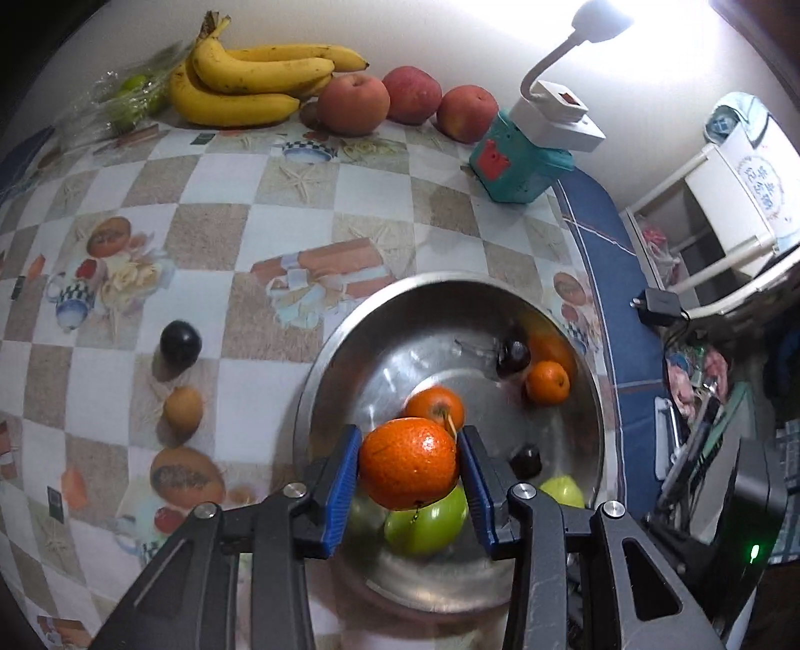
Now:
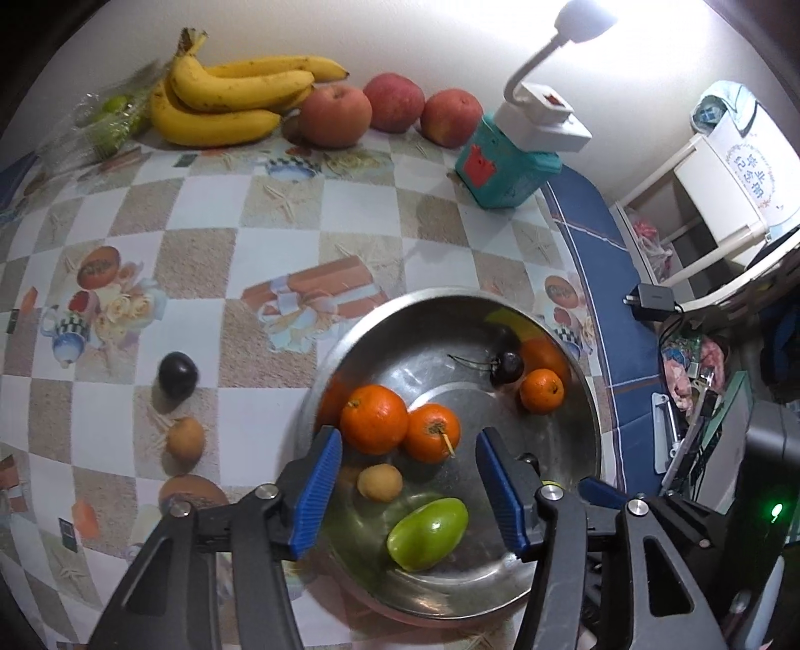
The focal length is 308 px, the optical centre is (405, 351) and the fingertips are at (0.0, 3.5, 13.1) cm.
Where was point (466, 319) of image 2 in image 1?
[474, 306]
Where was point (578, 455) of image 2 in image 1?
[581, 451]
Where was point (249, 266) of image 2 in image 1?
[260, 242]
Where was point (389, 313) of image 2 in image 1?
[397, 293]
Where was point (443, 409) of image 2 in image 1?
[448, 393]
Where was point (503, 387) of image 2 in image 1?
[509, 376]
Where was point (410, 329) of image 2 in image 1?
[417, 312]
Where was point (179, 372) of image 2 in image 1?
[182, 340]
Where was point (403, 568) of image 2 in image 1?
[399, 557]
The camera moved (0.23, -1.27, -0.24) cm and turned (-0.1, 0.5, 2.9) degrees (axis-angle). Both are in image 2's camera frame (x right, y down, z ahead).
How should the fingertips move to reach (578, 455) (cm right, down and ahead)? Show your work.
In image 1: (581, 451)
Lens distortion: too large to triangulate
Estimated depth ≈ 22.5 cm
Right of the camera ≈ 15.0 cm
Down from the camera ≈ 9.0 cm
From the fingertips = (right, down, depth) − fingertips = (15.0, 9.0, 22.5) − (0.0, 3.5, 13.1) = (15.0, 5.5, 9.4) cm
Between the fingers? no
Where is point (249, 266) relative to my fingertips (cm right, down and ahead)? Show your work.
In image 1: (260, 242)
Lens distortion: too large to triangulate
Estimated depth ≈ 19.6 cm
Right of the camera ≈ -11.2 cm
Down from the camera ≈ -6.2 cm
From the fingertips = (right, down, depth) − fingertips = (-11.2, -6.2, 19.6) − (0.0, 3.5, 13.1) = (-11.2, -9.7, 6.5) cm
Between the fingers? no
